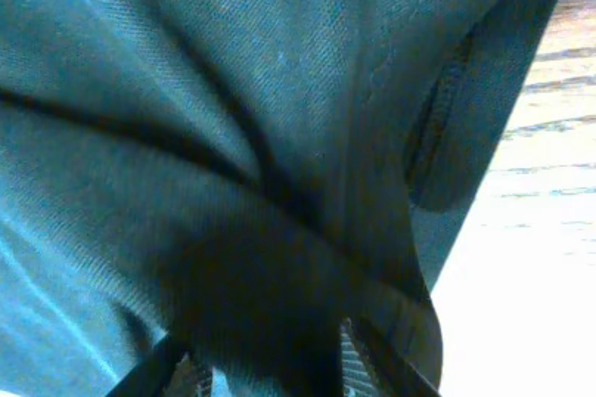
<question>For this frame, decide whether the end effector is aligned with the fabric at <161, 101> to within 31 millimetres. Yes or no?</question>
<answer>no</answer>
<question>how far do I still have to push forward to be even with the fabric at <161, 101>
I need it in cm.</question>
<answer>5.6 centimetres</answer>
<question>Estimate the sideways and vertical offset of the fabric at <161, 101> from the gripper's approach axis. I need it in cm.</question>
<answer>left: 3.1 centimetres, up: 3.2 centimetres</answer>
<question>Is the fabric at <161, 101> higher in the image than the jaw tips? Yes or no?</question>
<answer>yes</answer>
